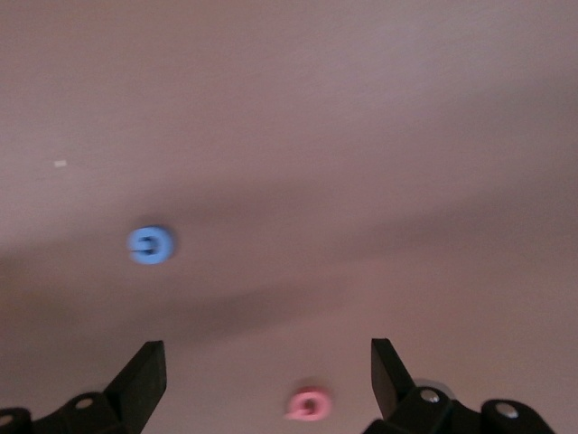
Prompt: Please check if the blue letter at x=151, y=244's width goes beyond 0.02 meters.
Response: yes

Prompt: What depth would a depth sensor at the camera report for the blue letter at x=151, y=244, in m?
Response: 0.28 meters

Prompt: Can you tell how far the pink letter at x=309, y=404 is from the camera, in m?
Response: 0.32 meters

